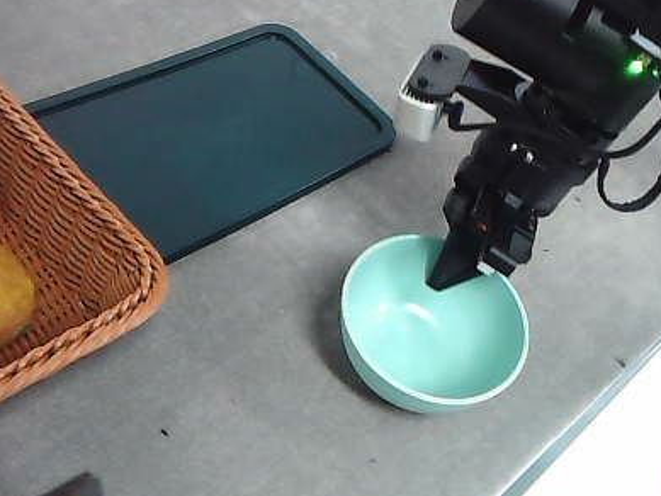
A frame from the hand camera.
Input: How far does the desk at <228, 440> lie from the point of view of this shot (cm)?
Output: Approx. 44.7 centimetres.
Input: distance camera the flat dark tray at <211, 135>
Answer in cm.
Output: Approx. 59.9 centimetres.
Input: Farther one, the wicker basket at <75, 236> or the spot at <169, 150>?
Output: The spot at <169, 150>.
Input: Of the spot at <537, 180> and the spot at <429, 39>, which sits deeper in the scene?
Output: The spot at <429, 39>.
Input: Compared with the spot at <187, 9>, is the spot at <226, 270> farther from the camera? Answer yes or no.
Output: No.
